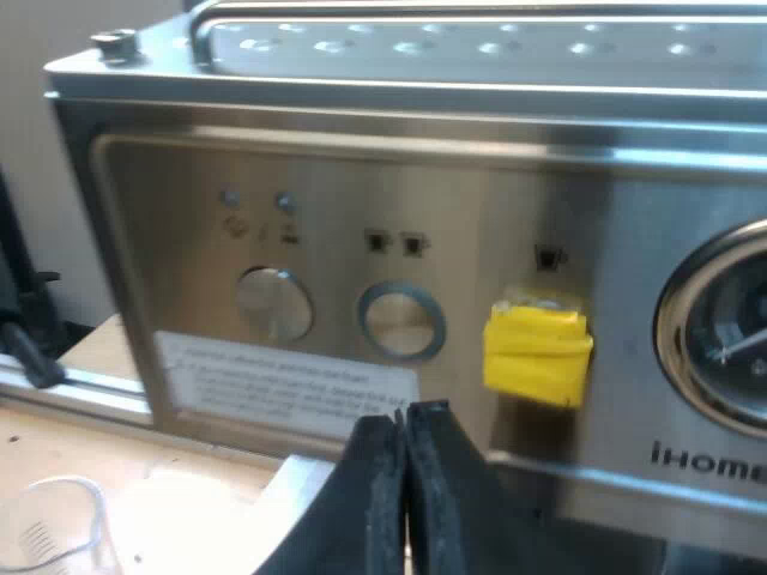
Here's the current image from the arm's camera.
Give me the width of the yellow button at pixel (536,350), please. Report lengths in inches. 0.8 inches
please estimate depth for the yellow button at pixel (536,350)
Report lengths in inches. 5.8 inches
